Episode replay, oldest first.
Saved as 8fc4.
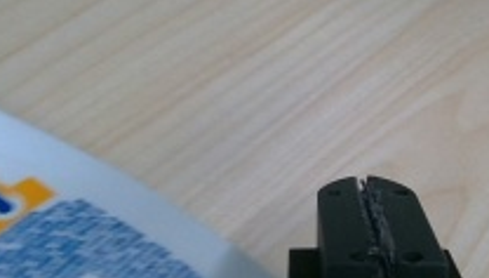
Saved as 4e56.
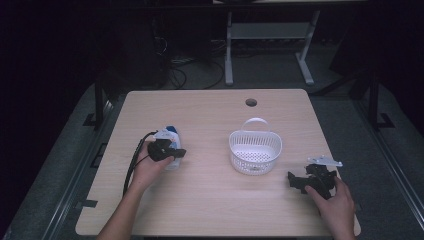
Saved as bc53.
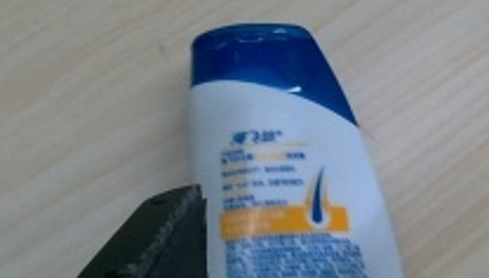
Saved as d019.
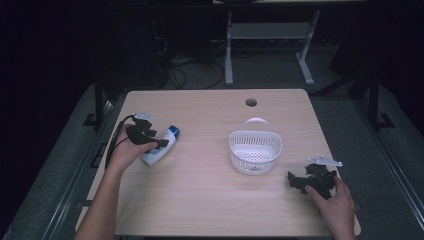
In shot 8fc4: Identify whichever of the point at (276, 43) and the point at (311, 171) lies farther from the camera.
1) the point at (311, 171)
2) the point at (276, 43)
2
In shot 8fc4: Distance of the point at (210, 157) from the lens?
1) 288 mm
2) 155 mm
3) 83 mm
2
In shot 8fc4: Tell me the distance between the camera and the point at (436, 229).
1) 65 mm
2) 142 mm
2
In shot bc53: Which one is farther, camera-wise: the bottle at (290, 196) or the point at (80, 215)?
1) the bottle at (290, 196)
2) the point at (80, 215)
2
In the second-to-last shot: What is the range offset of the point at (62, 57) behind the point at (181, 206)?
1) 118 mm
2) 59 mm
1
